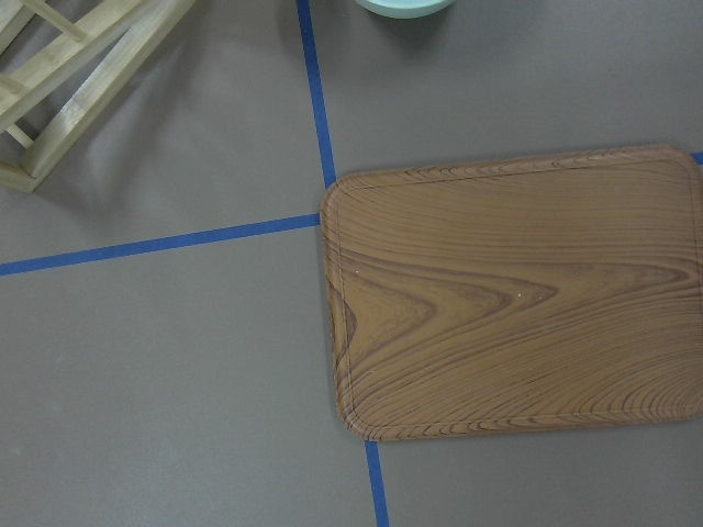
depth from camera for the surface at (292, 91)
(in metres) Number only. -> 0.425
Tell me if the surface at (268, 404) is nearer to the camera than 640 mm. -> Yes
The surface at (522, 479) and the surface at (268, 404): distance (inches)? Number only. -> 8.4
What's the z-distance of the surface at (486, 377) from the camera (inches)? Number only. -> 15.8
